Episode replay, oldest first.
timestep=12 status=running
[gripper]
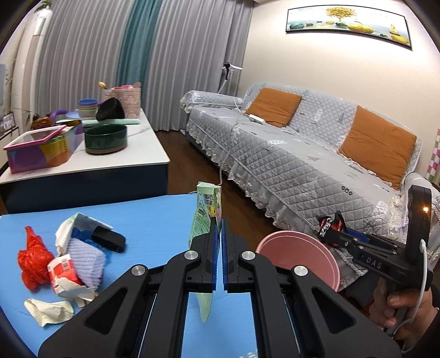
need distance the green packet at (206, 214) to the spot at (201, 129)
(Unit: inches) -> ~55.8 inches
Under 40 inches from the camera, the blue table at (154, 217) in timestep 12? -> yes
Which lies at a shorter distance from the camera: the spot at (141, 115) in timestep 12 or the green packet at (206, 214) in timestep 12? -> the green packet at (206, 214) in timestep 12
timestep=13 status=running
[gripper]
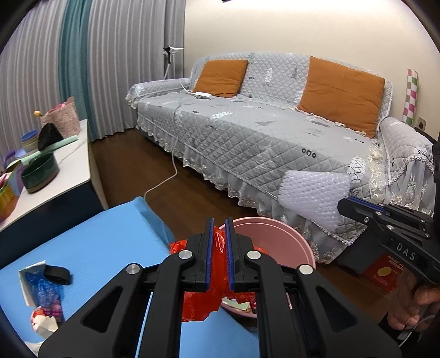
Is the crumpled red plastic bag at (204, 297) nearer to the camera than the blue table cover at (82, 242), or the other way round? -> the crumpled red plastic bag
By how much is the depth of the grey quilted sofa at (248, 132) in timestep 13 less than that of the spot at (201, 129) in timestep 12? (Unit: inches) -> 33.5 inches
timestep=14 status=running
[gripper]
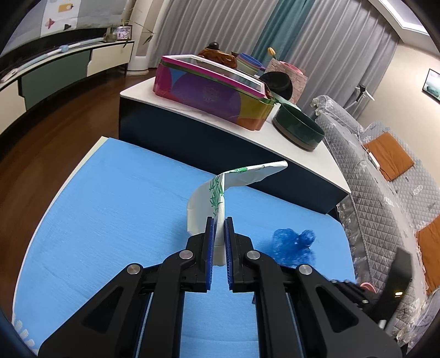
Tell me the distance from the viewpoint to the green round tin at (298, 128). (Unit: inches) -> ~13.9 inches
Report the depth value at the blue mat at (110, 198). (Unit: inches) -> ~8.9 inches
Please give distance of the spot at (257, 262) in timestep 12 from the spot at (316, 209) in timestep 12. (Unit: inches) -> ~25.3 inches
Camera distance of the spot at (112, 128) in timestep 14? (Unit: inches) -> ~32.8 inches
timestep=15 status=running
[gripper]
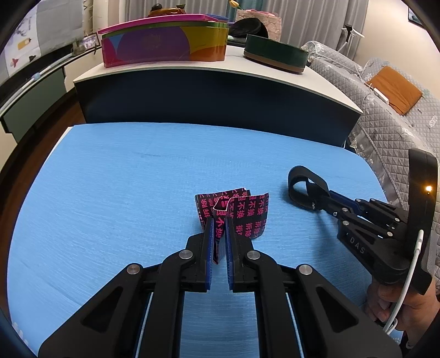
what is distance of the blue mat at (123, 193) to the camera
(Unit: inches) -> ~7.2 inches
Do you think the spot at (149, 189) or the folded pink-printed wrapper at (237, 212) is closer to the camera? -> the folded pink-printed wrapper at (237, 212)
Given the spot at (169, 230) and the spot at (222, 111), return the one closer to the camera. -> the spot at (169, 230)
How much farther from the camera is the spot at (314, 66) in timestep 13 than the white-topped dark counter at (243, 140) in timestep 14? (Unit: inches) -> 17.5 inches
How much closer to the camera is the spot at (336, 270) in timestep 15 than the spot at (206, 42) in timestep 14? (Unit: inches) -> 53.0 inches
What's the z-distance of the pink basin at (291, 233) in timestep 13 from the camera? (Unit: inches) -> ~14.9 inches
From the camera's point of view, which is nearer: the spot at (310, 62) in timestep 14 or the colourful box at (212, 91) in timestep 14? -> the colourful box at (212, 91) in timestep 14
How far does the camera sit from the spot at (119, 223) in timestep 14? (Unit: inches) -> ~8.3 inches
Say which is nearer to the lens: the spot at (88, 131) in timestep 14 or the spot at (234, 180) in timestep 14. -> the spot at (234, 180) in timestep 14
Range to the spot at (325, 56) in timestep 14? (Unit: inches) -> ~53.1 inches
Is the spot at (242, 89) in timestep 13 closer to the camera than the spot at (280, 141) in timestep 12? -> no
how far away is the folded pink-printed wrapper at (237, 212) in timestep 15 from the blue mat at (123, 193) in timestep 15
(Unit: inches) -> ~5.4 inches
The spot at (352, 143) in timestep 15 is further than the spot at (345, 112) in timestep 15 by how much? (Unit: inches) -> ~20.0 inches
